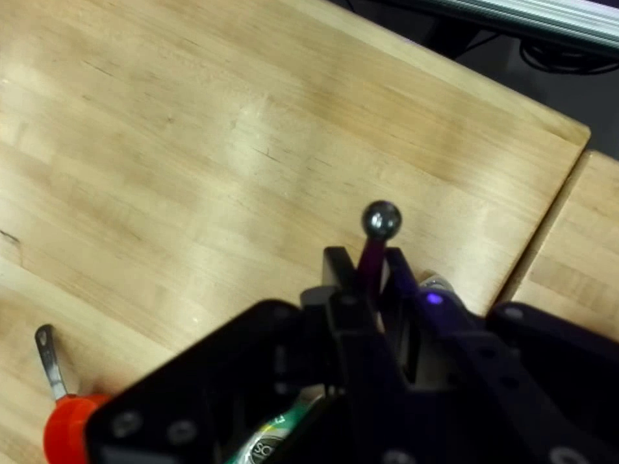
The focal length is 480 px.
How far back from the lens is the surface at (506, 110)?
around 42.9 cm
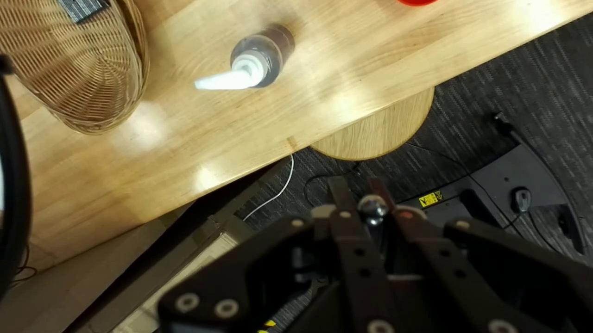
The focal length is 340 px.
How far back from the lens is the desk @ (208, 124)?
around 50.4 cm
